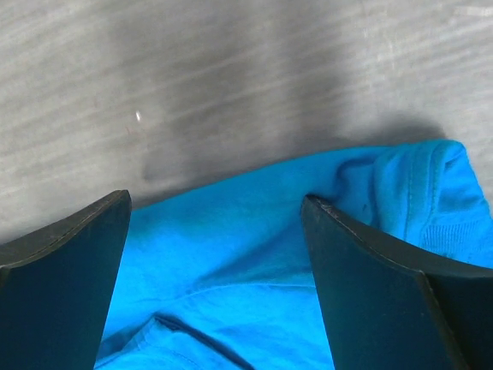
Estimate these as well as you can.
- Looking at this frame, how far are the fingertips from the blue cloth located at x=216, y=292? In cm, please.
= 4.7
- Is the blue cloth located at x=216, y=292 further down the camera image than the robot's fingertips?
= yes
